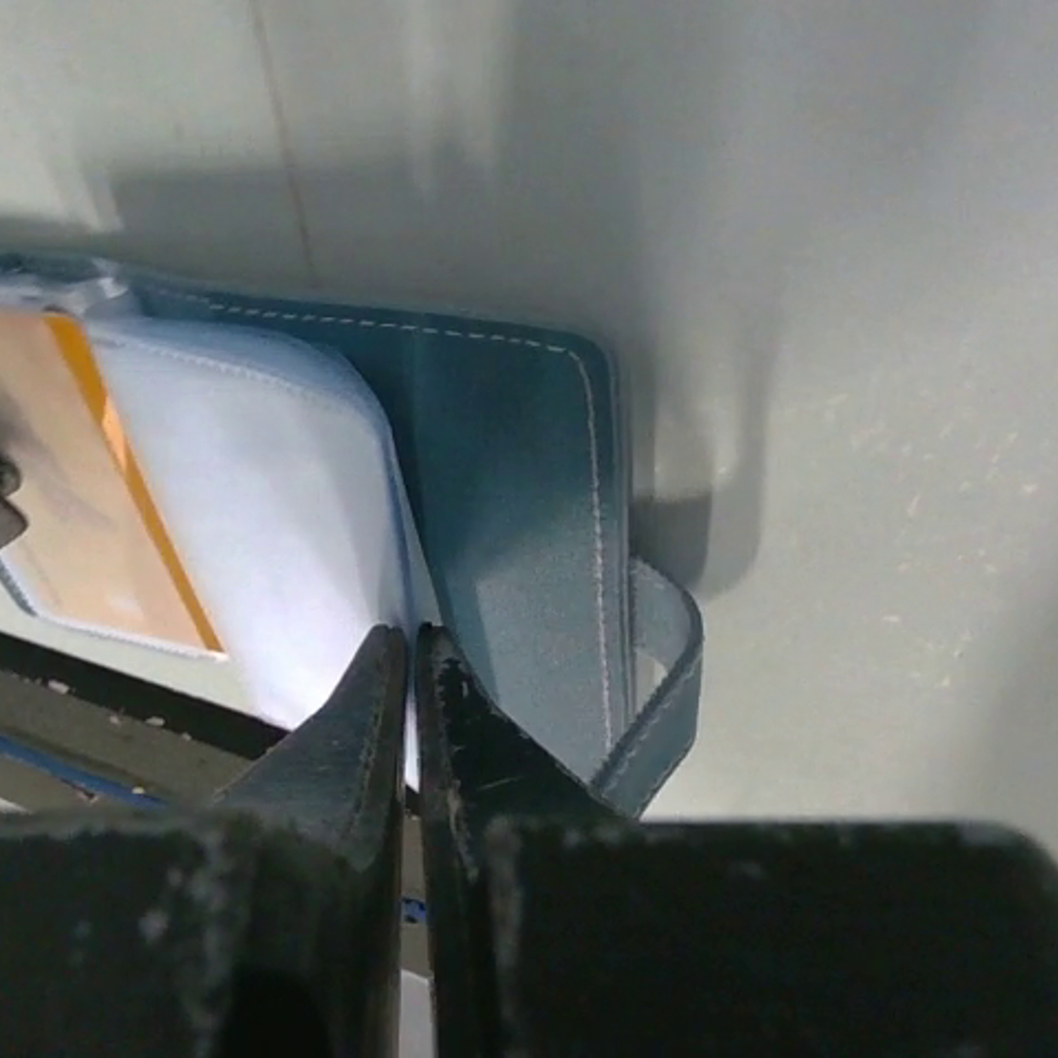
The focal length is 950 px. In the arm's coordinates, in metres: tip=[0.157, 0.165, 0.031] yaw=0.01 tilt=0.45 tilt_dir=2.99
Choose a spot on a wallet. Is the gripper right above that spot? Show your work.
Wallet: pixel (378, 450)
Going straight down, the gripper lands at: (446, 584)
Gap right in the picture: about -0.011 m
Gap up in the picture: about 0.028 m
Picture right, in the arm's axes = (cos(yaw), sin(yaw)) = (cos(0.01), sin(0.01)) = (1.000, 0.010)
Picture up, in the arm's axes = (-sin(yaw), cos(yaw)) = (-0.010, 1.000)
Move = gap right * picture right + gap up * picture up = -0.011 * (1.000, 0.010) + 0.028 * (-0.010, 1.000) = (-0.011, 0.028) m
Target = tip + move = (0.157, 0.165) + (-0.011, 0.028) = (0.146, 0.193) m
Length of the move = sqrt((-0.011)^2 + 0.028^2) = 0.030 m
Lined up (within 0.02 m)? 0.030 >= 0.02, so no
